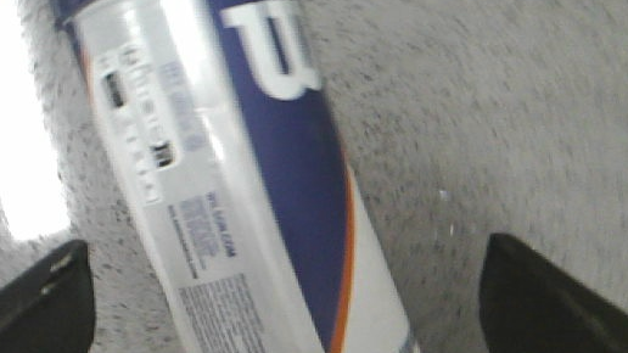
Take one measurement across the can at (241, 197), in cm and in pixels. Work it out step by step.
Actual size ≈ 6.6 cm
Opposite edges: (140, 233), (345, 161)
Apparent size = √((345 − 140)² + (233 − 161)²) = 217 px
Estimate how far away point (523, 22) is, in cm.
26.9
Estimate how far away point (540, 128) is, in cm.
27.1
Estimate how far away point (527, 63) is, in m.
0.270
